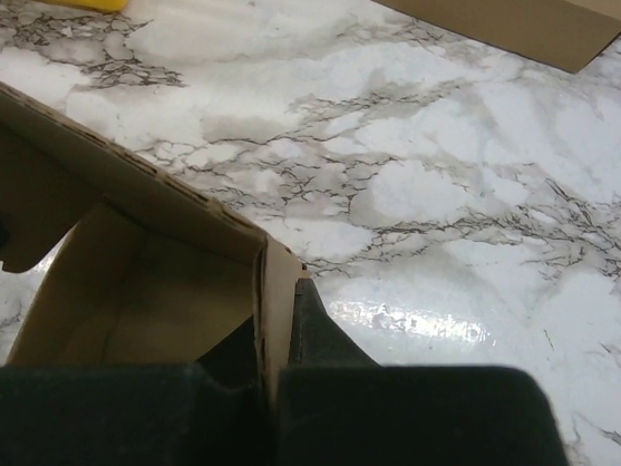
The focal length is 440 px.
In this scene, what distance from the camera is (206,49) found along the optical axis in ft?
1.00

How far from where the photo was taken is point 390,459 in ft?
0.10

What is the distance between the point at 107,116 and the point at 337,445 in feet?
1.00

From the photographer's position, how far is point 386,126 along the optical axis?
29.9 cm

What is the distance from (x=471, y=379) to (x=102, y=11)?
1.177 feet

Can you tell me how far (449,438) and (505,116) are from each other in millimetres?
319

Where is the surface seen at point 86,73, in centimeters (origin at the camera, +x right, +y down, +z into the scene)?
(-15.2, -10.8, 29.4)

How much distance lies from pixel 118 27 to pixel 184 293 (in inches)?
7.71

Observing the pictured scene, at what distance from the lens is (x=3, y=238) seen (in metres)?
0.15

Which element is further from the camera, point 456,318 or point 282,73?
point 282,73

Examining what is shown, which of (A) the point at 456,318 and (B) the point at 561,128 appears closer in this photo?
(A) the point at 456,318

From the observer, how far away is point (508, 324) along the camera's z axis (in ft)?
0.89

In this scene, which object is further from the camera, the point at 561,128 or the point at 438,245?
the point at 561,128

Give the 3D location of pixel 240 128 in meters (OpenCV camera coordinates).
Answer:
(-0.047, -0.069, 0.291)

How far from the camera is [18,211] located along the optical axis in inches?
5.95

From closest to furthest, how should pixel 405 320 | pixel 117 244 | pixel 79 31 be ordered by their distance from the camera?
pixel 117 244
pixel 405 320
pixel 79 31

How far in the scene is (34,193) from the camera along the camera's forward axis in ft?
0.49

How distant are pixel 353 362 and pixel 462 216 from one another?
0.752 ft

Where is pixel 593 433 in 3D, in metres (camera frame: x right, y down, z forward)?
(0.169, 0.119, 0.258)

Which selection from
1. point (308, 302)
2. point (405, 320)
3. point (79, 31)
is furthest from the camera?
point (79, 31)

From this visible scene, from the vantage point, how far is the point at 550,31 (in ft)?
0.96

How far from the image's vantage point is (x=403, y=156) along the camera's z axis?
0.964 ft

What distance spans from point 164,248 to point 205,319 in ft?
0.16
